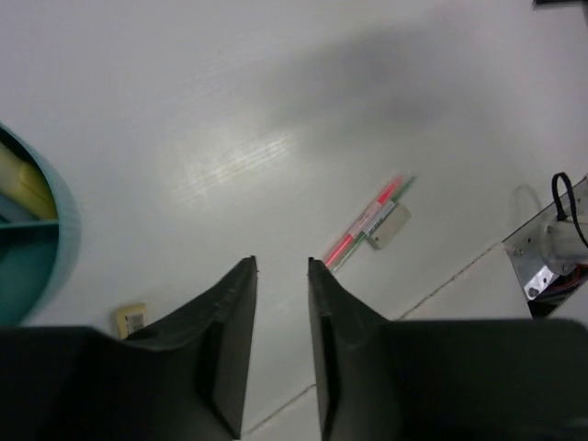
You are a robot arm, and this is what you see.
Align with the yellow stick at <23, 182>: left or right?
A: right
B: left
B
Robot self-check: advance 10 cm in gripper direction; still short of the pale sheen at <234, 165>?
A: No
B: Yes
B
How much reach is still needed along the approach axis to get level with the yellow stick at <23, 182>?
A: 7.3 cm
B: 3.7 cm
A
